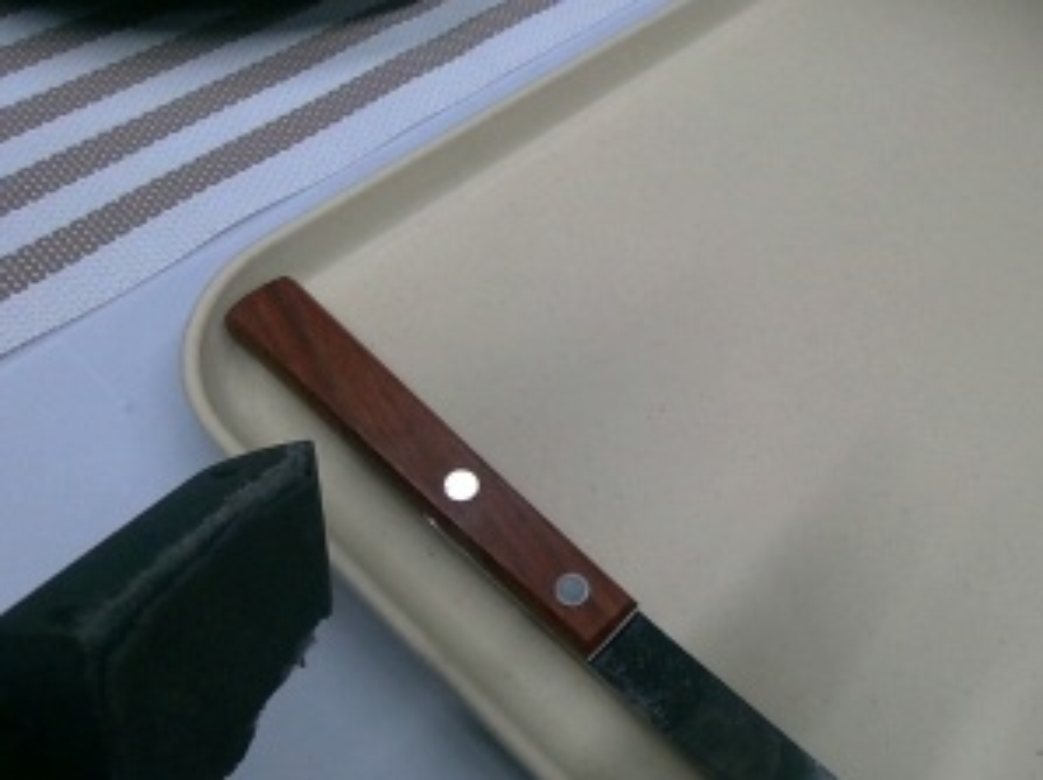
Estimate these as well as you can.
Relative to the wooden handle, is steering to the right a move toward or away from it? away from
Measuring x from the photo's centre, increasing to the left, is the wooden handle's horizontal error positive or negative? positive
